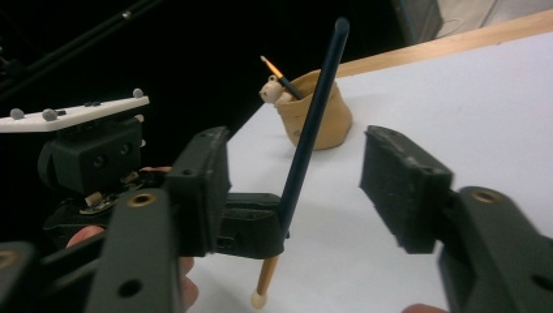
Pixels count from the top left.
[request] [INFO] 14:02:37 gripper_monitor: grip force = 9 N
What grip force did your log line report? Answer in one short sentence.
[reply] The reported grip force was 9 N.
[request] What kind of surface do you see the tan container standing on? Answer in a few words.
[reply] A white tabletop
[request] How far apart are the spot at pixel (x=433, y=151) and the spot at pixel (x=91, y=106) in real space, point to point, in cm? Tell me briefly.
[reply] Best guess: 27.1 centimetres.
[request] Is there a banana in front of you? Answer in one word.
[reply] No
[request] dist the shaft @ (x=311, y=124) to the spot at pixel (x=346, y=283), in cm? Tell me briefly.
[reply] Best guess: 14.7 centimetres.
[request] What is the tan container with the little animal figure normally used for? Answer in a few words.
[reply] Holding small items
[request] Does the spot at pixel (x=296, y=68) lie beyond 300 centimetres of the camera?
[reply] no
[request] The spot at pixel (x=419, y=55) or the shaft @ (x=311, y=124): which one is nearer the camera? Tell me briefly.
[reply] That's the shaft @ (x=311, y=124).
